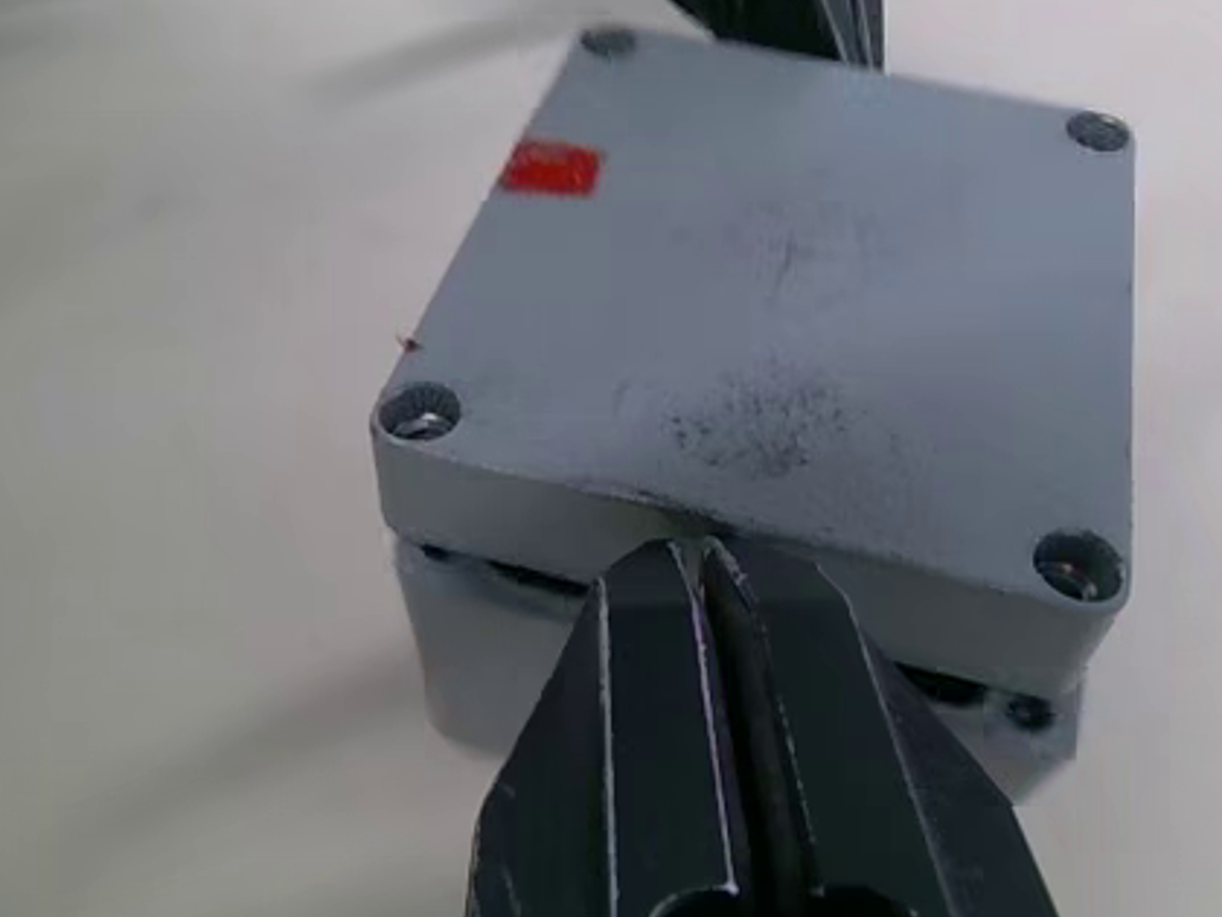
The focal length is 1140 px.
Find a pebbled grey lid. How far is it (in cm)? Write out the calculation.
Pixel: (798, 342)
Opposite edges: (454, 253), (1129, 420)
Apparent size = sqrt((1129 - 454)^2 + (420 - 253)^2) = 695 px
True size ≈ 6.7 cm
Distance = focal length * true size / apparent size = 1140 * 6.7 / 695 = 11.0 cm
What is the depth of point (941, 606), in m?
0.104
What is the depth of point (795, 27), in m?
0.157
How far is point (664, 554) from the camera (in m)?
0.098
